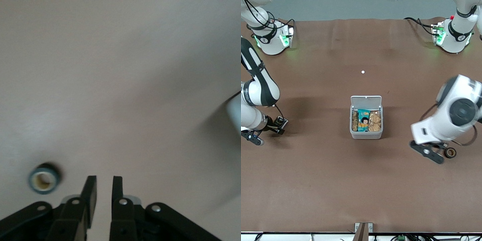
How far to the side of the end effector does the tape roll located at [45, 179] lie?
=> Left: 119mm.
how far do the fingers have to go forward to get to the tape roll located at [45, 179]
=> 180mm.
